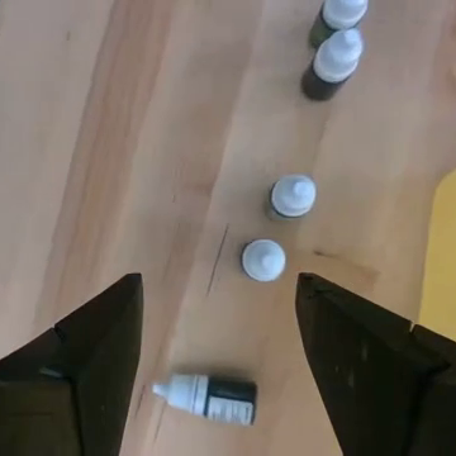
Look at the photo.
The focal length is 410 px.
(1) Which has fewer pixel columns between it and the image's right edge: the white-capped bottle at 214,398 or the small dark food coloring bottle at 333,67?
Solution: the small dark food coloring bottle
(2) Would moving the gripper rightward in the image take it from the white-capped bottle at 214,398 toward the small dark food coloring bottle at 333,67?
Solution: yes
